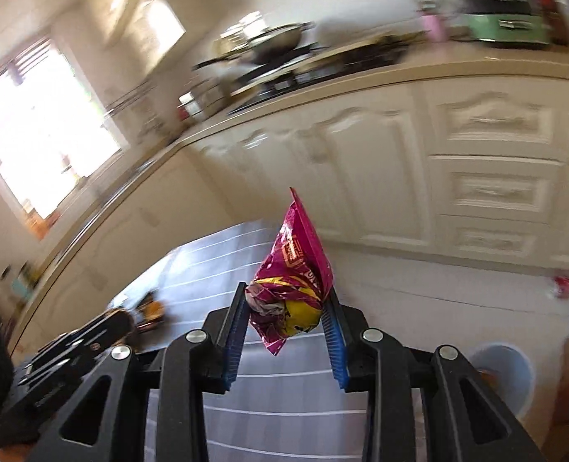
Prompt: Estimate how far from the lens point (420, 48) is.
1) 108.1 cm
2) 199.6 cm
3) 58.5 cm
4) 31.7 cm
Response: 3) 58.5 cm

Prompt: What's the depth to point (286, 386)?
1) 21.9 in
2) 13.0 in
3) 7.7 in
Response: 3) 7.7 in

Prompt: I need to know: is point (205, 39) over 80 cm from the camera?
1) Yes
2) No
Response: 1) Yes

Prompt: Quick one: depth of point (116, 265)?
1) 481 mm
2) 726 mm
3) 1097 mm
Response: 3) 1097 mm

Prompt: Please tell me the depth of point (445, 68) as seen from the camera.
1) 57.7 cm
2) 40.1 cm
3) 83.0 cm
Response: 2) 40.1 cm

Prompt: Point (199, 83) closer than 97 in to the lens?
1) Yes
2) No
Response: 1) Yes

